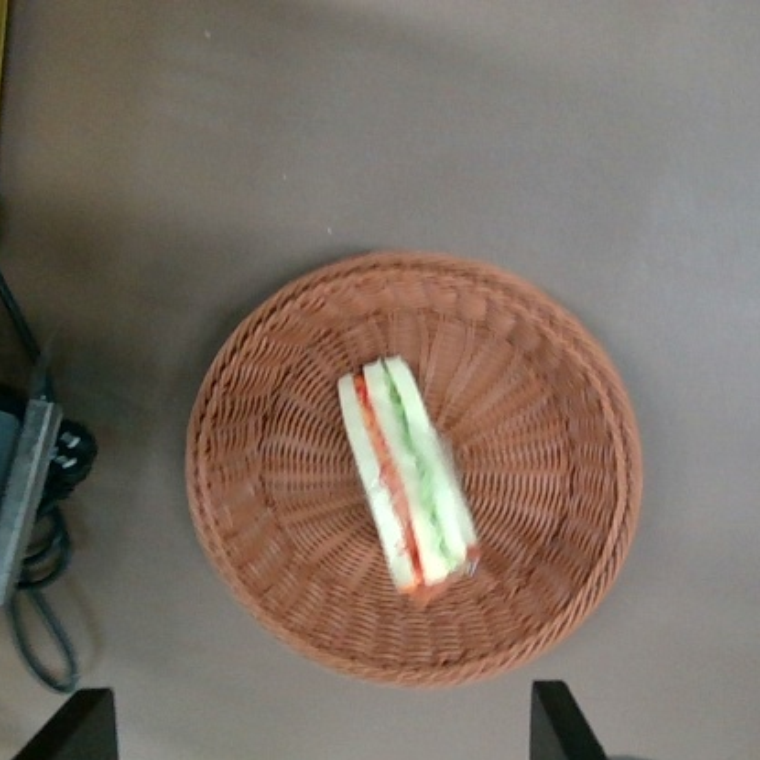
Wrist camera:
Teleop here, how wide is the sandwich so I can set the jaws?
Approx. 5.3 centimetres.

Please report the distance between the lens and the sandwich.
Approx. 41.3 centimetres.

